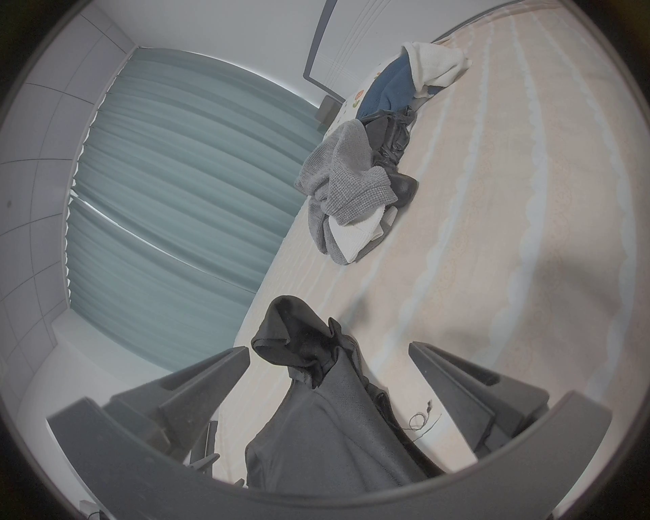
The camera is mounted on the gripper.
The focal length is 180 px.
In camera coordinates, the spot at pixel (255, 110) has a depth of 108.6 centimeters.
The camera is separated from the spot at pixel (349, 346) by 17.9 centimeters.
Depth-wise, of the spot at pixel (254, 141) and the spot at pixel (466, 265), the nearer is the spot at pixel (466, 265).
